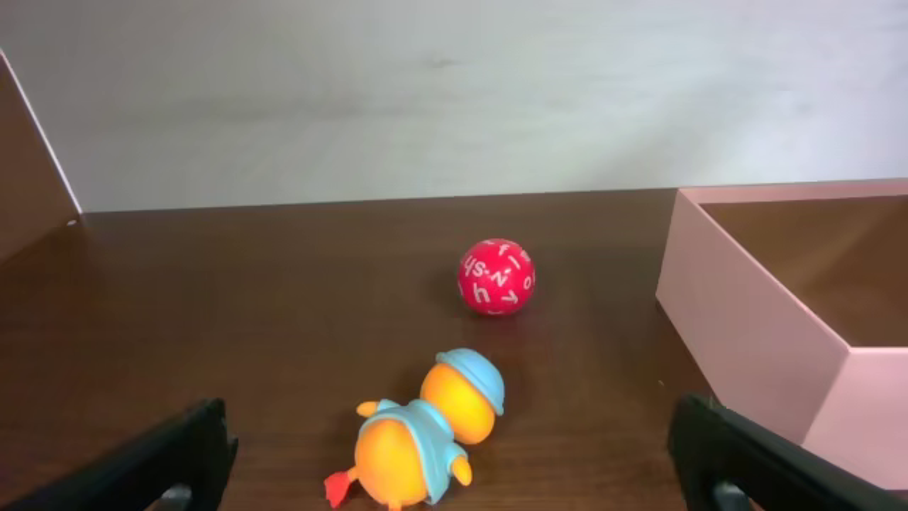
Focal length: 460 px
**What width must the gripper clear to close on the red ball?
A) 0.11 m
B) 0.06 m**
B) 0.06 m

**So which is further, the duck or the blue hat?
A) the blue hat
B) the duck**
A) the blue hat

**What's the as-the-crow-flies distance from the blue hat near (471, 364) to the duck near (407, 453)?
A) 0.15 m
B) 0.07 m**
B) 0.07 m

